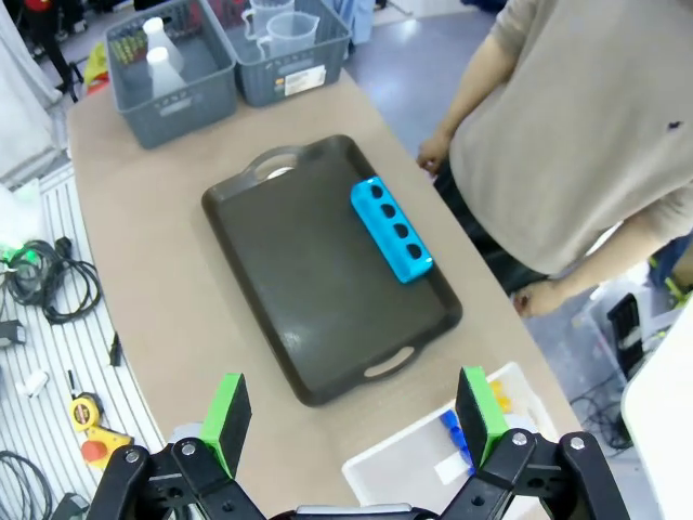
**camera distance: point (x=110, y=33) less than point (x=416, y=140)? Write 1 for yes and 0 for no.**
1

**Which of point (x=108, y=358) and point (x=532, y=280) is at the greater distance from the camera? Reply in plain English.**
Measured from the camera, the farther of point (x=108, y=358) and point (x=532, y=280) is point (x=532, y=280).

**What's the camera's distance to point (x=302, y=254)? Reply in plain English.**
The distance from the camera to point (x=302, y=254) is 0.620 m.

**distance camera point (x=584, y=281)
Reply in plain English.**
The camera is separated from point (x=584, y=281) by 0.626 m.

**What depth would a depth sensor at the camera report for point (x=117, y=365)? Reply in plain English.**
Seen from the camera, point (x=117, y=365) lies at a depth of 0.648 m.

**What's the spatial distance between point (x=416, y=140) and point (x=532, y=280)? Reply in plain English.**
Point (x=416, y=140) and point (x=532, y=280) sit about 1.274 m from each other.

